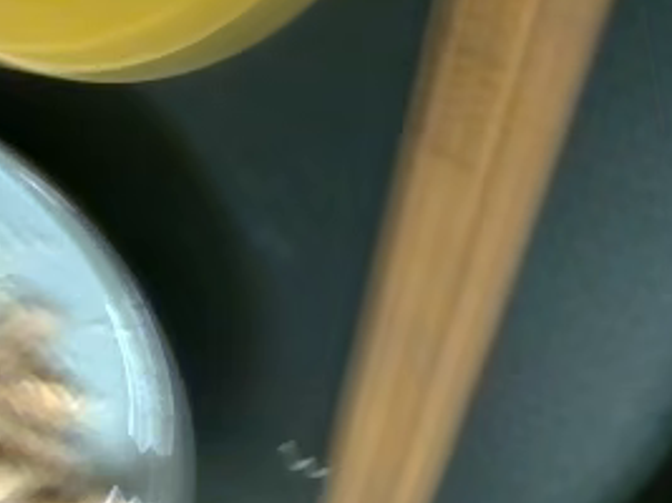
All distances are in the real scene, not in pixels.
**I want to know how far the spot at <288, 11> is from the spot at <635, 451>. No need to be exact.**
From the spot at <288, 11> to the spot at <635, 451> it is 139 millimeters.

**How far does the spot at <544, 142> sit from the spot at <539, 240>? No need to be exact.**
Taking depth into account, the spot at <539, 240> and the spot at <544, 142> are 24 millimeters apart.

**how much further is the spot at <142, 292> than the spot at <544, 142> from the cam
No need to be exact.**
The depth gap between the spot at <544, 142> and the farther spot at <142, 292> is 37 millimeters.

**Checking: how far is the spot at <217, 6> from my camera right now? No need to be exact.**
Seen from the camera, the spot at <217, 6> lies at a depth of 182 millimeters.

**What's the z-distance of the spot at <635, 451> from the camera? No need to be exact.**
The camera is separated from the spot at <635, 451> by 209 millimeters.

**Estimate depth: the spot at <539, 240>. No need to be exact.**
From where the picture was taken, the spot at <539, 240> is about 195 millimeters away.

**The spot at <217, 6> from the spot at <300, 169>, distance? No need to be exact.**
In the real scene, the spot at <217, 6> and the spot at <300, 169> are separated by 43 millimeters, point to point.

